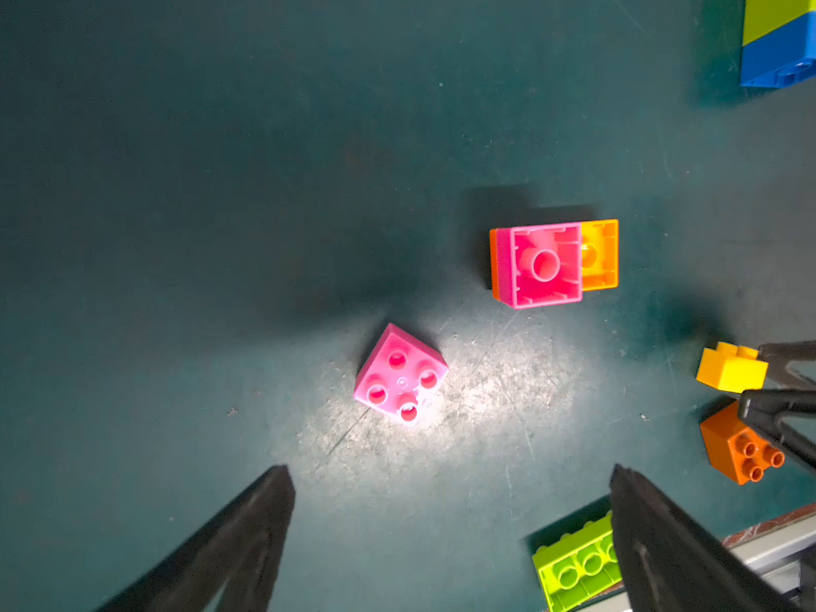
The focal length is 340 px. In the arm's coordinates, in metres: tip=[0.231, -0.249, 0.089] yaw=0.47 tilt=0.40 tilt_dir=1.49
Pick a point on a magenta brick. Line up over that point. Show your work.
Magenta brick: pixel (403, 373)
Going straight down, the gripper lands at: (426, 402)
Error right in the image ~ -0.010 m
Error up in the image ~ 0.014 m
Image right, in the arm's axes = (cos(yaw), sin(yaw)) = (cos(0.47), sin(0.47)) = (0.892, 0.453)
Image up, in the arm's axes = (-sin(yaw), cos(yaw)) = (-0.453, 0.892)
Move = error right * image right + error up * image up = -0.010 * (0.892, 0.453) + 0.014 * (-0.453, 0.892) = (-0.015, 0.008) m
New position = tip + move = (0.231, -0.249) + (-0.015, 0.008) = (0.216, -0.241) m
Length of the move = sqrt((-0.015)**2 + 0.008**2) = 0.017 m
Lined up already (within 0.02 m)? 0.017 < 0.02, so yes
